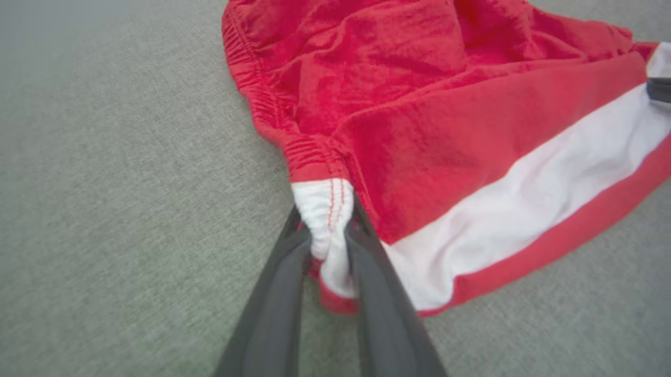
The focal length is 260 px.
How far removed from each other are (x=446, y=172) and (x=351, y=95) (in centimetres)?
5.3

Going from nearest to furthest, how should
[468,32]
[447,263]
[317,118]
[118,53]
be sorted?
[447,263], [317,118], [468,32], [118,53]

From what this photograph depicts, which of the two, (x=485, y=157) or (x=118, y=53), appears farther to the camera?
(x=118, y=53)

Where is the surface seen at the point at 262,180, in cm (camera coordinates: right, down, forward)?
(-3.3, -0.1, 12.1)

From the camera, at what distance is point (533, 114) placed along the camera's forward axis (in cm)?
10.8

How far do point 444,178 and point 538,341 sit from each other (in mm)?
73

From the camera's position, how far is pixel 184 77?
15.7 cm

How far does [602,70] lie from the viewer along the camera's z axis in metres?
0.12

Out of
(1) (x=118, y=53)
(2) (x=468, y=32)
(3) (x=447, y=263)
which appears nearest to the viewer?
(3) (x=447, y=263)

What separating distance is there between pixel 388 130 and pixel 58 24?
0.34 meters

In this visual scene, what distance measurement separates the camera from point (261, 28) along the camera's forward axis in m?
0.14

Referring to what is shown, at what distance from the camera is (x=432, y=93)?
101mm

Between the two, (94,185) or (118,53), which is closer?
(94,185)

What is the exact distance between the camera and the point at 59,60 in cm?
18.4

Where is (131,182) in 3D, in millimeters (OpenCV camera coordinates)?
(-97, 0, 121)

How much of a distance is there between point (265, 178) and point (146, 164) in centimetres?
6.1

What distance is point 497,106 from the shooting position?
0.342 ft

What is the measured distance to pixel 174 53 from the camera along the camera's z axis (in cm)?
17.2

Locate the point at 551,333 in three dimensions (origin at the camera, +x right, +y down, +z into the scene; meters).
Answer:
(0.086, 0.060, 0.097)

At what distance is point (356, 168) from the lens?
102 millimetres

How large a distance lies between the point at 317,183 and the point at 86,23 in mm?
298

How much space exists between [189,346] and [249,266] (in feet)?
0.11

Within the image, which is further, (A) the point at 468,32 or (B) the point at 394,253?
(A) the point at 468,32
